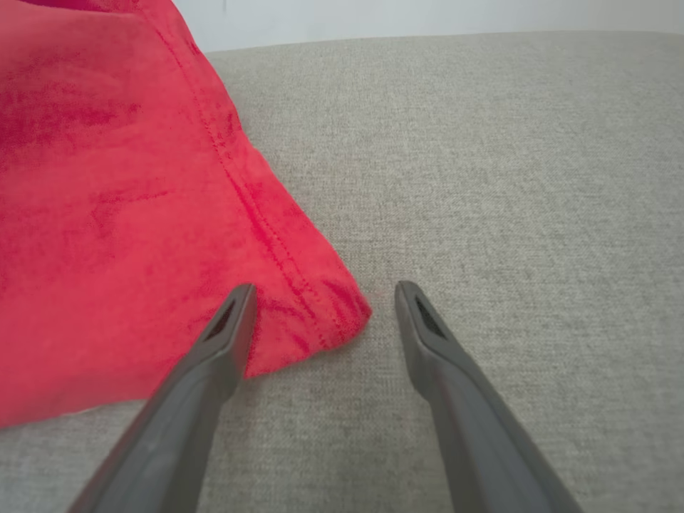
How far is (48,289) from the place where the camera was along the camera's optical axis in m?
0.11

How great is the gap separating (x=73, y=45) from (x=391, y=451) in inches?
7.79

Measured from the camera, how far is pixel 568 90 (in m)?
0.21

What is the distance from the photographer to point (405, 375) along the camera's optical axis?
0.333 feet

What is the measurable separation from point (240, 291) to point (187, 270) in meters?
0.03

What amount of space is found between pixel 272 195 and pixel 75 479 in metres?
0.11

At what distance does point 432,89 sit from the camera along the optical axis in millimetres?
212

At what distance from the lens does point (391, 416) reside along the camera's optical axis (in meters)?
0.10

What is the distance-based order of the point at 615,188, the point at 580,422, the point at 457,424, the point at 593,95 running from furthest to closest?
1. the point at 593,95
2. the point at 615,188
3. the point at 580,422
4. the point at 457,424

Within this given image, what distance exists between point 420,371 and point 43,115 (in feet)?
0.55

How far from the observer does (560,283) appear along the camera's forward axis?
0.12m

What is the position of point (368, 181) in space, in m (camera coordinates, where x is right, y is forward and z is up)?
(0.012, 0.157, 0.033)

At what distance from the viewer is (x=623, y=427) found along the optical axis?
0.293 feet

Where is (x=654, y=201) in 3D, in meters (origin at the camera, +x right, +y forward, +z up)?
(0.126, 0.141, 0.022)

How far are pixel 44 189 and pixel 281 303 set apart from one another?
0.10 metres

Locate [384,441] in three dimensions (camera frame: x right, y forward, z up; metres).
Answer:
(0.011, 0.091, -0.050)

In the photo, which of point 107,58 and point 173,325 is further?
point 107,58

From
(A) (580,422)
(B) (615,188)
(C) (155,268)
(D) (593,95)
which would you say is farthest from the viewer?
(D) (593,95)

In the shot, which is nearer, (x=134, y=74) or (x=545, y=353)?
(x=545, y=353)

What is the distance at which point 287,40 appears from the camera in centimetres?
45.2

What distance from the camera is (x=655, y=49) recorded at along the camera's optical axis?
253mm

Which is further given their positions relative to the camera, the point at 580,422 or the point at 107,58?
the point at 107,58

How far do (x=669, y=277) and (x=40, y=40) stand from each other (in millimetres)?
250
